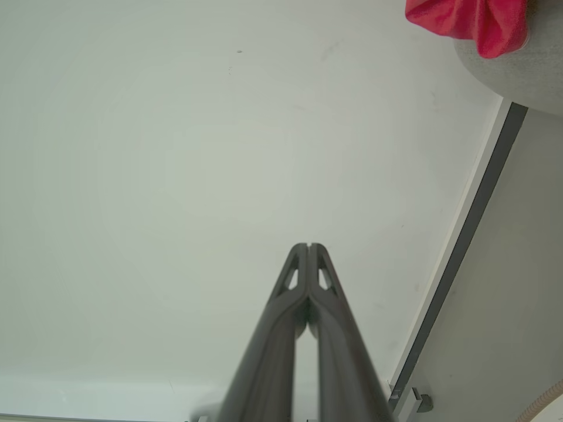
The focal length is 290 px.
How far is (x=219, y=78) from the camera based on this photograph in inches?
22.04

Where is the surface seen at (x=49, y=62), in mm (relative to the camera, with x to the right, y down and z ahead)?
(-412, -264, 557)

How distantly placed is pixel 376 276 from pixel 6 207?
89.4 cm

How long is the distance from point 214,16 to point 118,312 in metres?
0.770

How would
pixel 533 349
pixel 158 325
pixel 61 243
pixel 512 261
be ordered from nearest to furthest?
pixel 533 349 → pixel 512 261 → pixel 61 243 → pixel 158 325

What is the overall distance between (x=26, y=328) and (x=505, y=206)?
1.327 m

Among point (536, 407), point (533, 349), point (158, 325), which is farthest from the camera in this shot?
point (158, 325)

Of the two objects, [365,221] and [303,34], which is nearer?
[303,34]

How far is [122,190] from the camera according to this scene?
665mm

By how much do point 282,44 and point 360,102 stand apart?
175mm

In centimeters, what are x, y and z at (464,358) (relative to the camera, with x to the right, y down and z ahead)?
(47.8, 38.6, 67.5)

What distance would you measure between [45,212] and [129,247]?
189 millimetres

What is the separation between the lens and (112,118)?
1.962 feet

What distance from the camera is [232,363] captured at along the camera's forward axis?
0.929 meters

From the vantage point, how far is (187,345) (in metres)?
0.894

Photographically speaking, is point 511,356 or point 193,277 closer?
point 511,356

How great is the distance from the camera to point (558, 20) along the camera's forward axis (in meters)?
0.169

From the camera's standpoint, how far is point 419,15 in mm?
241

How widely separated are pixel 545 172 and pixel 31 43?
37.92 inches

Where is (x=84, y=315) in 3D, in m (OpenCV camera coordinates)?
(-0.557, 0.295, 0.838)

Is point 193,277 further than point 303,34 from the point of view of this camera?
Yes

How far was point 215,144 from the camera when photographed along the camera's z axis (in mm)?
614

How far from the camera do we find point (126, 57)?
21.66 inches
